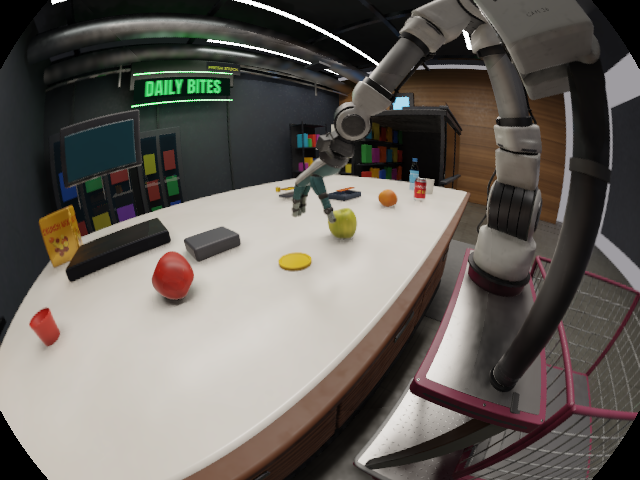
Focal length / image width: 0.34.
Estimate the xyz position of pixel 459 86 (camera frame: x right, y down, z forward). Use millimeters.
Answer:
(3827, -4212, 4074)

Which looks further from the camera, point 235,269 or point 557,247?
point 235,269

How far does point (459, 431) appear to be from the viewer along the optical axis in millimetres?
211

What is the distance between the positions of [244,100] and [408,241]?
527.5cm

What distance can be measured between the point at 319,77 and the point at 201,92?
3568 millimetres

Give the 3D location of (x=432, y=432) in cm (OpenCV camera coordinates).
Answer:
(46.6, 79.7, 56.6)

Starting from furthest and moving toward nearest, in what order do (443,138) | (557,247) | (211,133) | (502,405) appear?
(211,133) → (443,138) → (502,405) → (557,247)

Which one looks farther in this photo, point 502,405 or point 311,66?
point 311,66

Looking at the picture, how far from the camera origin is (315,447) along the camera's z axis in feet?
1.732

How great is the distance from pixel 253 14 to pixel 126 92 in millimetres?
2807

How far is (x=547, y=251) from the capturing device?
216.1 cm

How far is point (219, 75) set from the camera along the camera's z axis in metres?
3.221

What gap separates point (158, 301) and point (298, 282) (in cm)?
29.6

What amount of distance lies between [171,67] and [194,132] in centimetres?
151.2

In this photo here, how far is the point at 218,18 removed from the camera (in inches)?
75.25

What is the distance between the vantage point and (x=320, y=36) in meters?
3.254

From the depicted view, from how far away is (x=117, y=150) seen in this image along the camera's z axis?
0.485 metres

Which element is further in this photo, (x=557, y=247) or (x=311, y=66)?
(x=311, y=66)

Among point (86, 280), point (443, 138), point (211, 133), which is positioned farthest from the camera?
point (211, 133)

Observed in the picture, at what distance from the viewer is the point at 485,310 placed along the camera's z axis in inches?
12.58

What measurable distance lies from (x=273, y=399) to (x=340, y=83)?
768.5 cm

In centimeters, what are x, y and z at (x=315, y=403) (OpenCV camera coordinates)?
(-0.5, 18.1, 19.5)

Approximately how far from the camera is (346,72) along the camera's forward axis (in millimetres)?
4526
